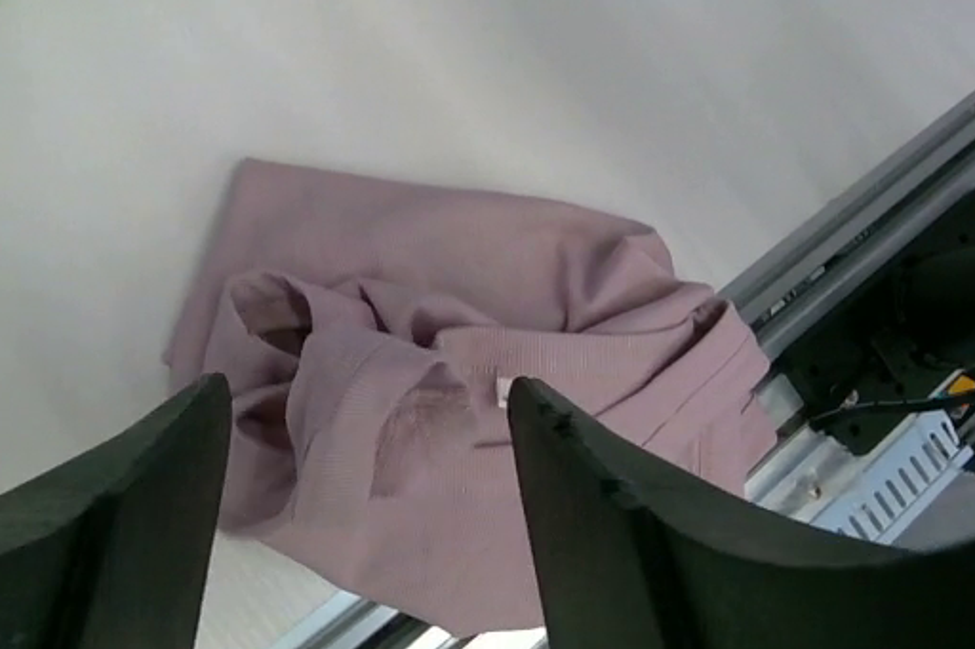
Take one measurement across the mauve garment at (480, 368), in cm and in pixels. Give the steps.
Actual span ~ 20.9 cm
Opposite edges: (389, 604), (546, 202)
Span in pixels = sqrt((546 - 389)**2 + (604 - 202)**2) = 432 px
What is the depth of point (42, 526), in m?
0.077
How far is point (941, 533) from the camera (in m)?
0.420
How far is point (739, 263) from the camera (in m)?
0.419
